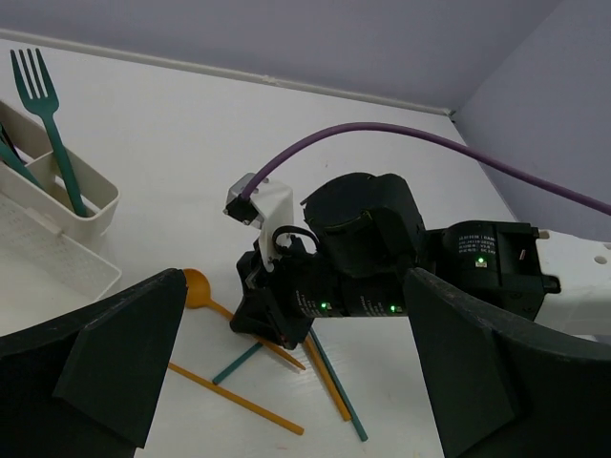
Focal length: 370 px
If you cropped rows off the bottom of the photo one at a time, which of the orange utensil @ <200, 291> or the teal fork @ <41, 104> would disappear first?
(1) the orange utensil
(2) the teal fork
1
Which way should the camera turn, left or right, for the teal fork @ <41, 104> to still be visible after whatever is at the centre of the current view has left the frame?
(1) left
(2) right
1
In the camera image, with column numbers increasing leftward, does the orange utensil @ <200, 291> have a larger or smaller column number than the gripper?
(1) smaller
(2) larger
2
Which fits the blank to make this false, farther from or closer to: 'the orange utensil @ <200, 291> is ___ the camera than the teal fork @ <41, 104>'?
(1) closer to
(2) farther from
1
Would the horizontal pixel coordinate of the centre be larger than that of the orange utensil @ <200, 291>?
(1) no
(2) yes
2
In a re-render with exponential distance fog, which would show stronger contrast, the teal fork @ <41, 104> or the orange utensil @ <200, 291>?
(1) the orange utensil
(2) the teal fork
2
